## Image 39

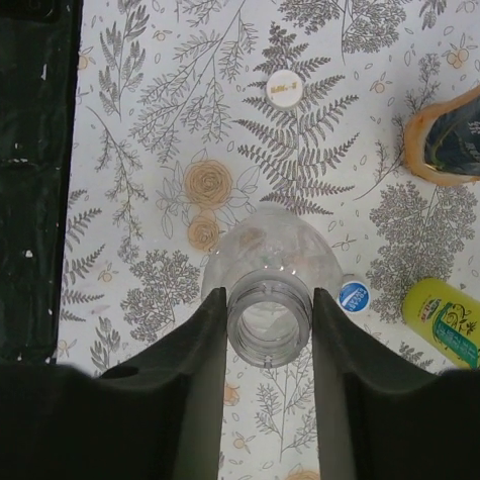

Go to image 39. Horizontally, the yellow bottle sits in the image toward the right.
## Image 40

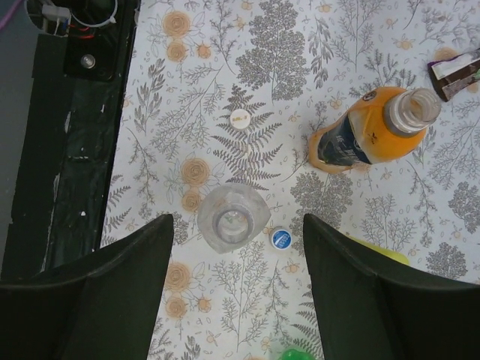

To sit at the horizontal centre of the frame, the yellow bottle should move left.
